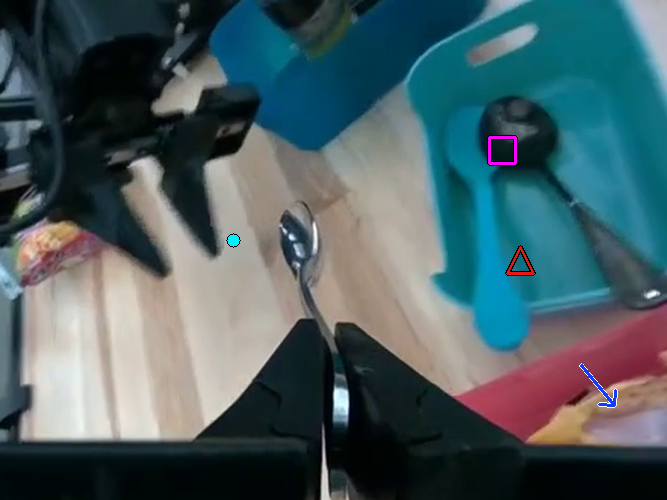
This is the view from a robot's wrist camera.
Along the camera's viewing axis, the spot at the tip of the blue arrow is 0.198 m out.
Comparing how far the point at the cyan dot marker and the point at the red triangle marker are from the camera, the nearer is the point at the red triangle marker.
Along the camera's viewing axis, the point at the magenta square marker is 0.280 m out.
